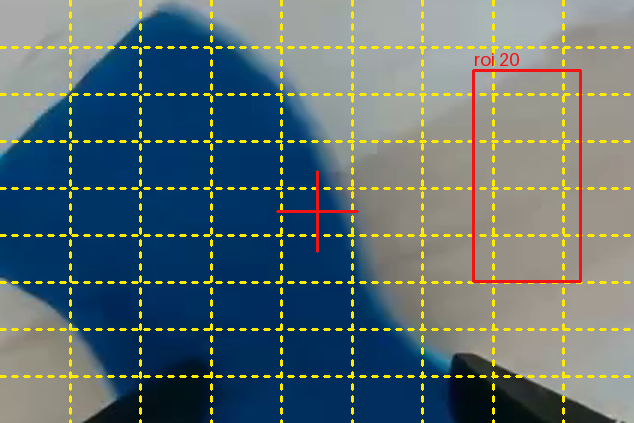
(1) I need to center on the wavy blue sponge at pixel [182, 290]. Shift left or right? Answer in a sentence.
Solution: The side of the gripper that the wavy blue sponge at pixel [182, 290] is on is the left.
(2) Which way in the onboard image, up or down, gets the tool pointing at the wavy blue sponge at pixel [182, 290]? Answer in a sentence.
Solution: As shown by the wrist cam, the gripper reaches the wavy blue sponge at pixel [182, 290] in aim by moving up.
